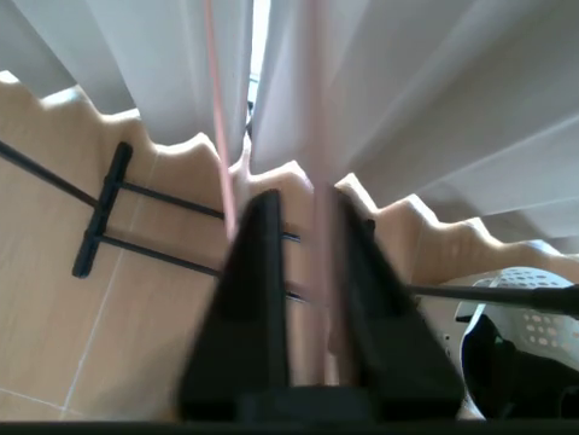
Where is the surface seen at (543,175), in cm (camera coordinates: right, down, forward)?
(50.1, -8.3, 80.3)

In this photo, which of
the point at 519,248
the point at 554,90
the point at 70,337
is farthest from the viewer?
the point at 519,248

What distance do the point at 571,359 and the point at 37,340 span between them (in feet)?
4.622

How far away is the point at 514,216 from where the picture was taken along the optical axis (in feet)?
3.598

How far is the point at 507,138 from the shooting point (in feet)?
2.104

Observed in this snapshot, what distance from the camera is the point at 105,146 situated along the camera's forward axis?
1166 millimetres

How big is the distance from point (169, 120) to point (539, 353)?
3.937 ft

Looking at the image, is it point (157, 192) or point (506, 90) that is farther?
point (157, 192)

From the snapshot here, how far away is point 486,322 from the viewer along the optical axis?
1.223 metres

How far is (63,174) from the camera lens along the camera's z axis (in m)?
1.131

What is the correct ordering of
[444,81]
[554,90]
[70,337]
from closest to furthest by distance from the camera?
1. [554,90]
2. [444,81]
3. [70,337]

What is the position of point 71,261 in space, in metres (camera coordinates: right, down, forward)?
(-0.622, 0.126, 1.087)

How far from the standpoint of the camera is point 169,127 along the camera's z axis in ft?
3.466

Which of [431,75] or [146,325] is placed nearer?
[431,75]

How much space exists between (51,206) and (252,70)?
77.4cm

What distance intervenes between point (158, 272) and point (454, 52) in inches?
36.26

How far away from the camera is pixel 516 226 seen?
113.9 cm

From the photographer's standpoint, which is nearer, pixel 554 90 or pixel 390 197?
pixel 554 90

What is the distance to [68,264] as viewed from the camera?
1.085 meters

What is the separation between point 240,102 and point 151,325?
2.239 feet

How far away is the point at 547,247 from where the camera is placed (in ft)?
4.385

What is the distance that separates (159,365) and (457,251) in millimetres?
969

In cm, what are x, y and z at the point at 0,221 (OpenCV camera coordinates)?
(-82.8, 1.2, 107.5)
